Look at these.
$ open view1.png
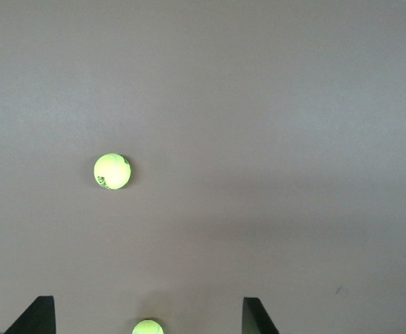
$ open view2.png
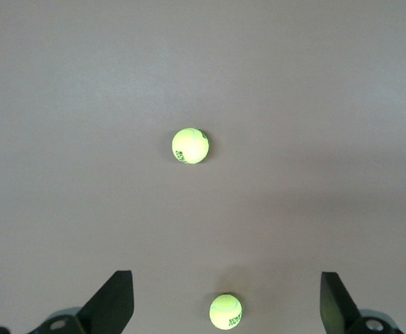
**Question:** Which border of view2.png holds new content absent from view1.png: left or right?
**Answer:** left

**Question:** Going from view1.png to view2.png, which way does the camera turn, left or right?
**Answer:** left

